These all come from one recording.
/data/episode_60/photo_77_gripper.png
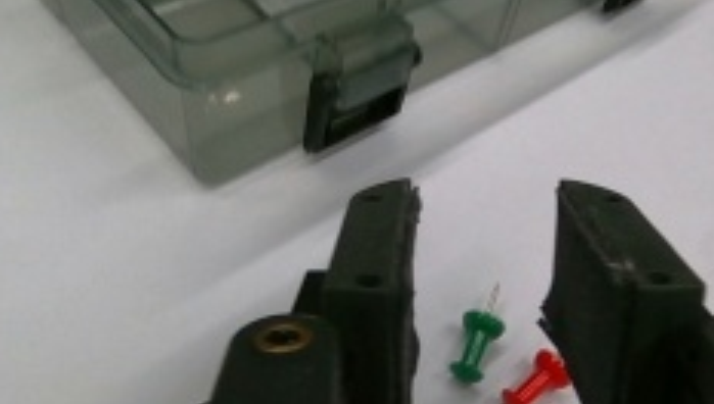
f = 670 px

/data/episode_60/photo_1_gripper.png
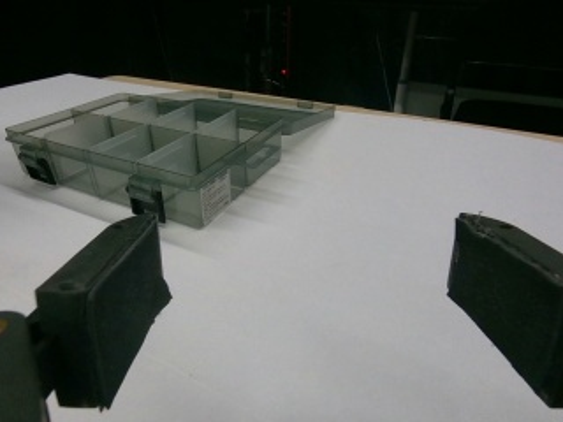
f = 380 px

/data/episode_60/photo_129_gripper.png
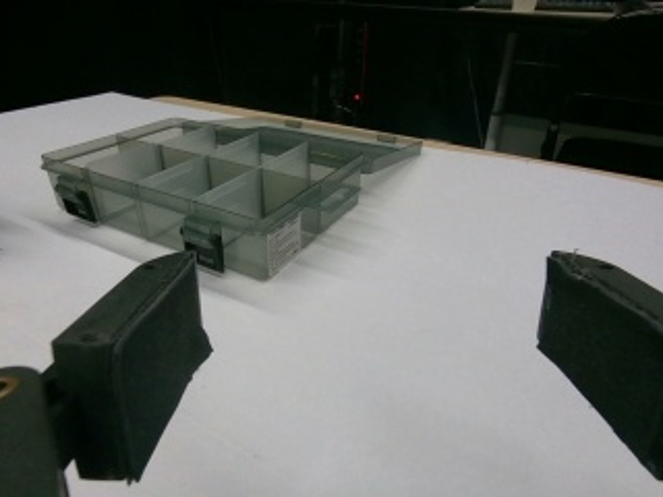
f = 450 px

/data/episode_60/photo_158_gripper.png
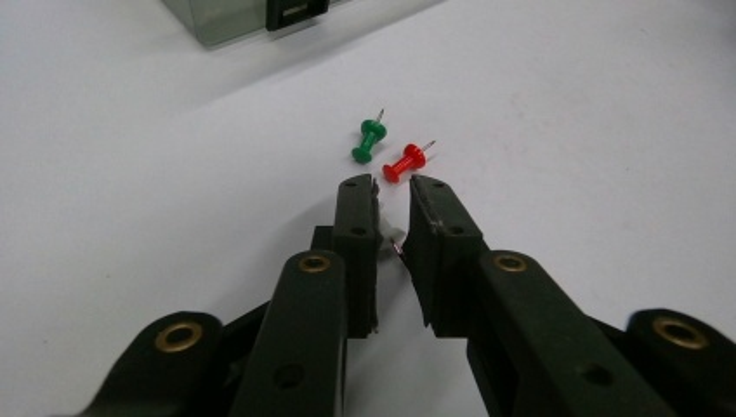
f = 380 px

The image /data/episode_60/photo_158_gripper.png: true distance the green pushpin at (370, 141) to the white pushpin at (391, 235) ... 3.3 cm
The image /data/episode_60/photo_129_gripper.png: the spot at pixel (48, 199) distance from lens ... 35.8 cm
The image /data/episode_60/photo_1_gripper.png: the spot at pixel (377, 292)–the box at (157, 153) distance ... 17.4 cm
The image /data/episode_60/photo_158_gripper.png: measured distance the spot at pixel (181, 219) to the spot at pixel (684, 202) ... 18.6 cm
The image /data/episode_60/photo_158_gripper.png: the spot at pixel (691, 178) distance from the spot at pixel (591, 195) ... 5.8 cm
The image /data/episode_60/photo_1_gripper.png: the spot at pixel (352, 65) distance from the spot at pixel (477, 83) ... 61.3 cm
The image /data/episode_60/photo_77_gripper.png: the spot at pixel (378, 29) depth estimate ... 14.6 cm
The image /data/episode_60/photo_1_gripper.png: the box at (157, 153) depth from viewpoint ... 26.9 cm
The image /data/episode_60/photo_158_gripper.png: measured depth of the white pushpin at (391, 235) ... 11.3 cm
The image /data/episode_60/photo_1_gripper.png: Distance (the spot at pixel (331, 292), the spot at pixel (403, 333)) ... 4.2 cm
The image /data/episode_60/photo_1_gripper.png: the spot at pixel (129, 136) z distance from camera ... 30.6 cm
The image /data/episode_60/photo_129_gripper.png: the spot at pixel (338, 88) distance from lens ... 209.8 cm
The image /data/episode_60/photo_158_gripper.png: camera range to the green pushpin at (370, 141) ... 12.5 cm
